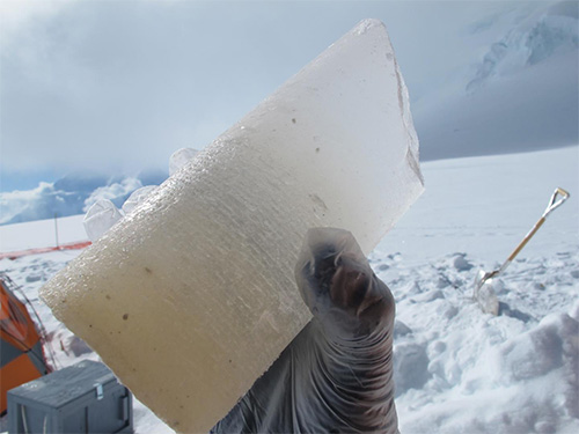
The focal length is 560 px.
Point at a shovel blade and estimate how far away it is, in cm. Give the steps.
Pixel: (486, 294)
Edges: (479, 271), (492, 314)
Size in pixels = √((492 - 479)² + (314 - 271)²) = 45 px
Real size ≈ 28.1 cm
Depth = focal length × real size / size in pixels = 560 × 28.1 / 45 = 349.7 cm
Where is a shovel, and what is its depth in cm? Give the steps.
Pixel: (488, 278)
Edges: (478, 303), (563, 190)
Size in pixels = √((563 - 478)² + (303 - 190)²) = 141 px
Real size ≈ 89.7 cm
Depth = focal length × real size / size in pixels = 560 × 89.7 / 141 = 356.3 cm
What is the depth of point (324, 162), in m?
1.473
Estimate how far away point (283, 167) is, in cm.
144.9
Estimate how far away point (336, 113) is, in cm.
150.8
